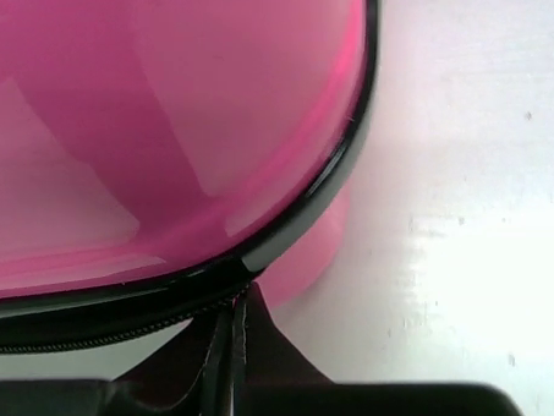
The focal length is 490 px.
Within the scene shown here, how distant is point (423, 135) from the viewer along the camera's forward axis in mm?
250

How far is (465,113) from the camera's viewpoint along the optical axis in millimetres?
248

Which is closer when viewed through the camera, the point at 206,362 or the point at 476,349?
the point at 206,362

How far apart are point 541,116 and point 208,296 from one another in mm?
192

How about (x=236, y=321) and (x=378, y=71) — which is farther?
(x=378, y=71)

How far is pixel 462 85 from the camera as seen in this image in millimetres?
255

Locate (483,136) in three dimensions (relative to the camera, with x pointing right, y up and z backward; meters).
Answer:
(0.100, 0.035, -0.240)

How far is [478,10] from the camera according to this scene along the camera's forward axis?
0.27m

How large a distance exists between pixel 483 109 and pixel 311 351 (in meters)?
0.15

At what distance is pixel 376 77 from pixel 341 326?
0.14 metres

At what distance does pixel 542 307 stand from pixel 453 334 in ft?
0.12

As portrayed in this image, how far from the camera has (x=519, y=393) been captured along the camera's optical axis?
7.54 inches

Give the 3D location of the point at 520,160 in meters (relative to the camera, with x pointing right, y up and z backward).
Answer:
(0.113, 0.022, -0.230)

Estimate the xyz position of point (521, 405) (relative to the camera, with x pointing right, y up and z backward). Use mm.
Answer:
(96, -78, -189)

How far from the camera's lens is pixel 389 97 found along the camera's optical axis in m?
0.27

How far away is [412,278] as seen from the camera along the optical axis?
0.22 metres

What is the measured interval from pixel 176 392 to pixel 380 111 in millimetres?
221

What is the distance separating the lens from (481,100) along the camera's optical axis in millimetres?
249

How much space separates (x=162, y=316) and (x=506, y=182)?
17.5 cm

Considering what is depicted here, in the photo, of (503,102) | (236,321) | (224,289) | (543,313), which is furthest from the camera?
(503,102)

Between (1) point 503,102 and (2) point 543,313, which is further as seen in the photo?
(1) point 503,102

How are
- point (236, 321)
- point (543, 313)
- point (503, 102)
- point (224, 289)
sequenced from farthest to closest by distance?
point (503, 102) > point (543, 313) > point (224, 289) > point (236, 321)

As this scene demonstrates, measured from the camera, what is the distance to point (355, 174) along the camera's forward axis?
25.2 cm
